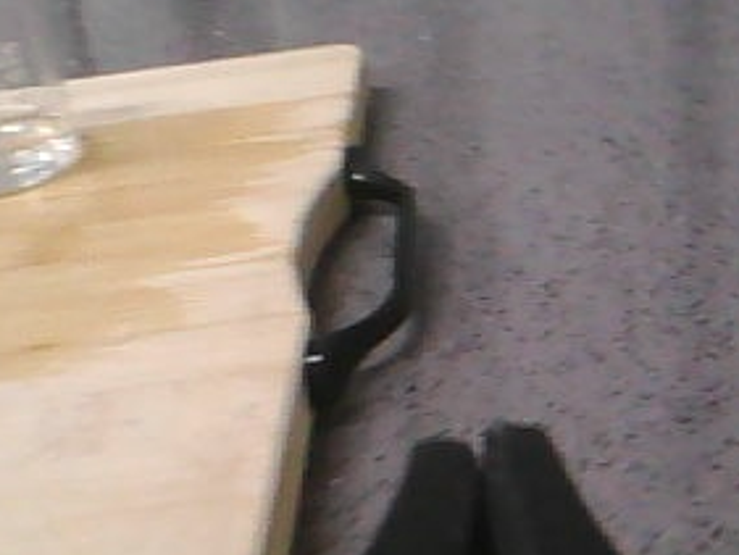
Let me know whether the black handle at <369, 280> is farther from the camera than 100mm. yes
Give me the depth of the spot at pixel <595, 466>. In millimeters, please. 246mm
What's the distance from my viewpoint to the spot at pixel <19, 64>? In millimeters, please. 357mm
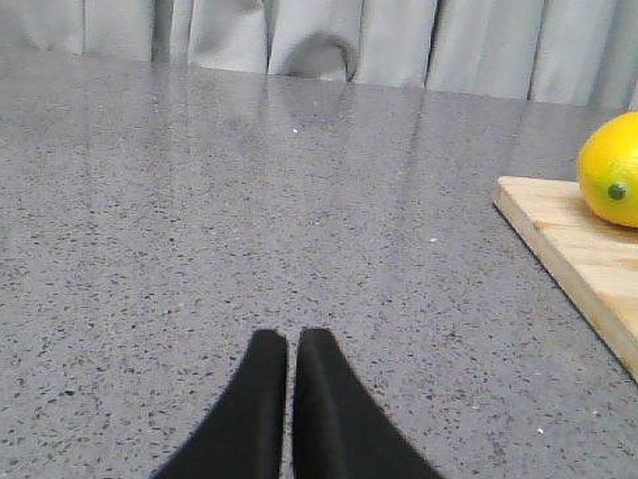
Let me know whether the spot at pixel <178, 50> is farther from the camera than 1000mm. no
Give me the depth of the spot at pixel <244, 383>. In millimeters, please. 92mm
What's the distance from my viewpoint to the spot at pixel <144, 152>? In millimeters, please. 442mm
